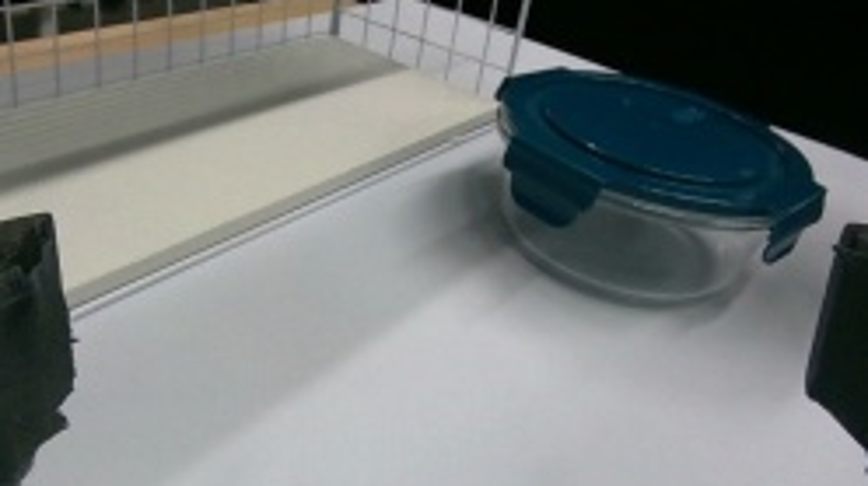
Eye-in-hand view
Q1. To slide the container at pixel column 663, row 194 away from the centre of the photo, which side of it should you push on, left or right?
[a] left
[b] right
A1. a

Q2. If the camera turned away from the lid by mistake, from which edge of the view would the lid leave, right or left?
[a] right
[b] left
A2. a

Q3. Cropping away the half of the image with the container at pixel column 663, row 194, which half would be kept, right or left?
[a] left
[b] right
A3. a

